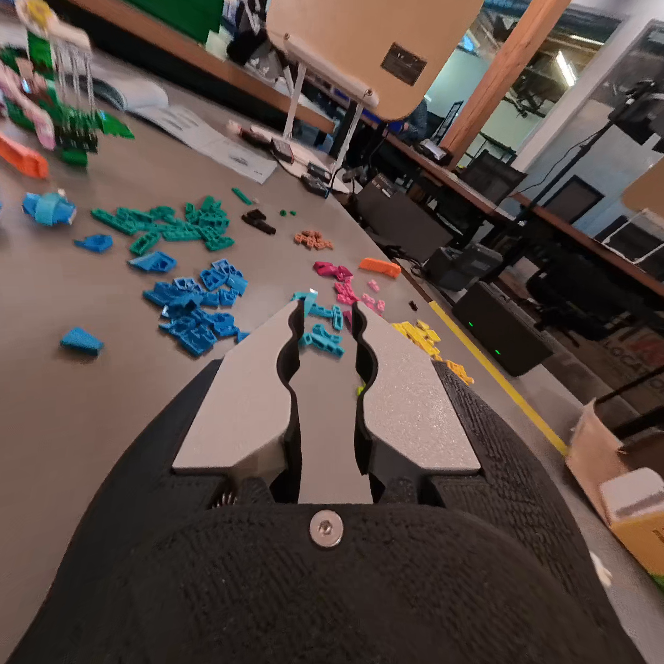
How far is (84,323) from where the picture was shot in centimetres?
16.3

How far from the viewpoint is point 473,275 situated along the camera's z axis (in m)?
0.467

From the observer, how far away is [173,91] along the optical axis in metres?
0.542

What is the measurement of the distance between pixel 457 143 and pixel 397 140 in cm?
95.5

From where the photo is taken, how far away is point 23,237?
0.181m

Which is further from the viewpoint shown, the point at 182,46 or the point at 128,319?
the point at 182,46

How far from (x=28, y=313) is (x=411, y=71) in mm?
626

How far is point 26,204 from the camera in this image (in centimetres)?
18.4

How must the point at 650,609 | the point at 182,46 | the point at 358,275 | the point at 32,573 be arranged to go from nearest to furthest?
the point at 32,573 < the point at 650,609 < the point at 358,275 < the point at 182,46

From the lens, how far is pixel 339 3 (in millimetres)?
494

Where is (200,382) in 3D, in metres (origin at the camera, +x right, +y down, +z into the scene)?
(-0.039, 0.015, 0.086)

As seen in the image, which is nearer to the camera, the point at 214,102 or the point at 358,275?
the point at 358,275

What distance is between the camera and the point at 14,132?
24.6 centimetres

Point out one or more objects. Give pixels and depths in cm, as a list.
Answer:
- partly built model [49,99]: 21.2 cm
- open booklet [194,130]: 44.1 cm

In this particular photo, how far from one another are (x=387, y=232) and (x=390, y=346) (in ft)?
1.795

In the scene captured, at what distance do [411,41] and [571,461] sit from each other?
25.63 inches

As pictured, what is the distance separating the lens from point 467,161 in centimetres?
372.0

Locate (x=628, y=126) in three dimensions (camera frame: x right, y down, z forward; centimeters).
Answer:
(120.1, -83.3, 116.7)
